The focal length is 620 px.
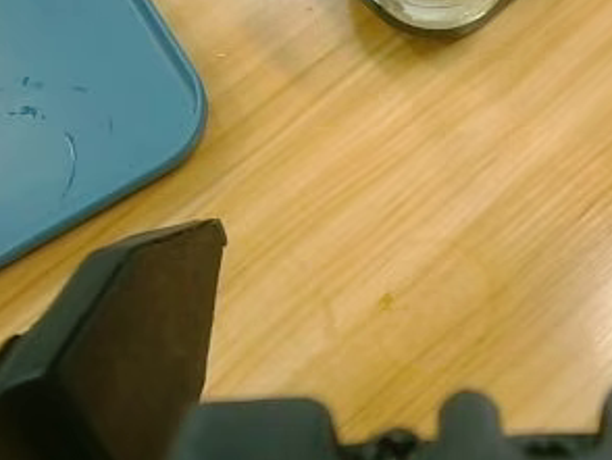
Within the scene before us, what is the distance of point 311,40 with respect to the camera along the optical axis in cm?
31.7

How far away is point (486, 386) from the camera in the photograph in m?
0.242

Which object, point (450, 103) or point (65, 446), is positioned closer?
point (65, 446)

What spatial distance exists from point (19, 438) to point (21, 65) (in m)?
0.300

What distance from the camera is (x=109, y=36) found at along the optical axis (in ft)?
1.111

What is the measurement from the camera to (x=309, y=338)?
267mm

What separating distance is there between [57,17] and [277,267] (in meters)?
0.175

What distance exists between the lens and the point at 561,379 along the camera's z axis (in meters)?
0.235

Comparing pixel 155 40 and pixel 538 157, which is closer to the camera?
pixel 538 157

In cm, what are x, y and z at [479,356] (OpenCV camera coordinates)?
(7.1, 5.3, 24.7)

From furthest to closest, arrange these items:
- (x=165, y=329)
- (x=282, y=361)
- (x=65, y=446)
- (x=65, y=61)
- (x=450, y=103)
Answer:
(x=65, y=61) > (x=450, y=103) > (x=282, y=361) > (x=165, y=329) > (x=65, y=446)

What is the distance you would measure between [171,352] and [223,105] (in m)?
0.224

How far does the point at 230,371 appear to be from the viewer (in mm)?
270

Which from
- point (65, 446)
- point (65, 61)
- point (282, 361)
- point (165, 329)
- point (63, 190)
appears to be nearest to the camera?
point (65, 446)

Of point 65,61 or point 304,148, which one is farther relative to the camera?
point 65,61

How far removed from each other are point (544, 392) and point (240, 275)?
140 millimetres

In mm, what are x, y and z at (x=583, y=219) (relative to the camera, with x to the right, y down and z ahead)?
(121, -5, 255)

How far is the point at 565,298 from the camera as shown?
0.246m

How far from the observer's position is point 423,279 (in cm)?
26.3

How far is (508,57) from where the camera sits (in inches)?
11.42

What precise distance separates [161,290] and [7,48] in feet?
0.942

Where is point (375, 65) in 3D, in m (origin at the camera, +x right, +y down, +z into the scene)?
(0.034, -0.080, 0.305)

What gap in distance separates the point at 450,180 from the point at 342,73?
76 mm
